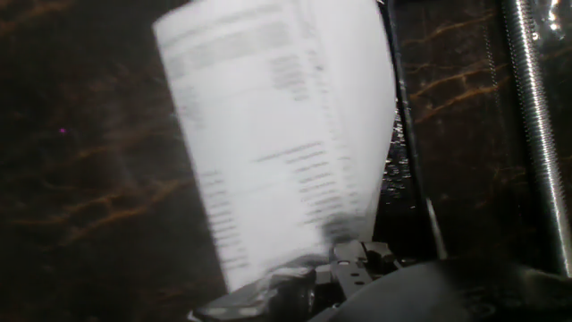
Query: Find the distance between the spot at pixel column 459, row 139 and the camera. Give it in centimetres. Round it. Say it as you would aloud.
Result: Twenty-eight centimetres
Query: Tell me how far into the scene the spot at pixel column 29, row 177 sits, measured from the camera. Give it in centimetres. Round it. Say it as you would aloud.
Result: Twenty-eight centimetres
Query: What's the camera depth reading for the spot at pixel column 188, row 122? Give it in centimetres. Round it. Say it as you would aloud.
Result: Twenty-eight centimetres
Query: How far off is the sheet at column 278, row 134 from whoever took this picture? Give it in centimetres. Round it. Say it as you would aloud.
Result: Twenty-eight centimetres
